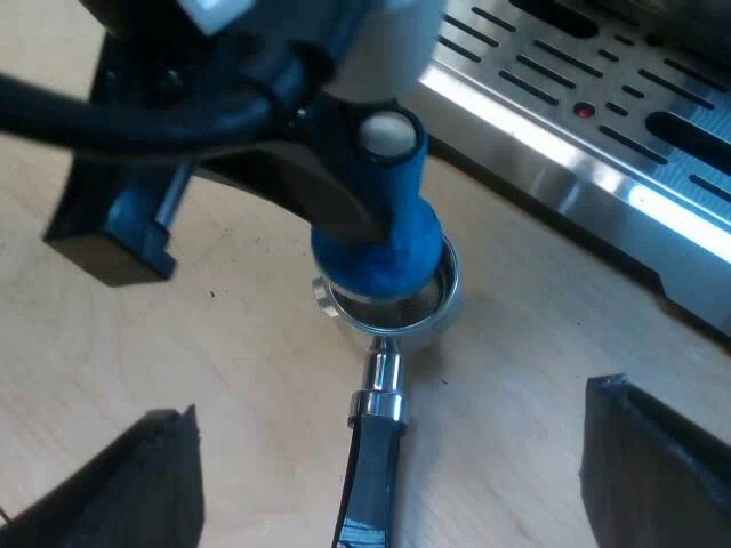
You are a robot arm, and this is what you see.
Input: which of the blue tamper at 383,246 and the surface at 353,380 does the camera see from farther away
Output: the surface at 353,380
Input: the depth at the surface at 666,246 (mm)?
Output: roughly 326 mm
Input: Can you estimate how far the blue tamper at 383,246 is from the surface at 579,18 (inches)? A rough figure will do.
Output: roughly 9 in
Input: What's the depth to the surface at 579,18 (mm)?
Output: roughly 391 mm
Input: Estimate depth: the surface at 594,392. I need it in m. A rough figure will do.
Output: roughly 0.11 m
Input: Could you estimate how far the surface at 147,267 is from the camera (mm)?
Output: roughly 145 mm
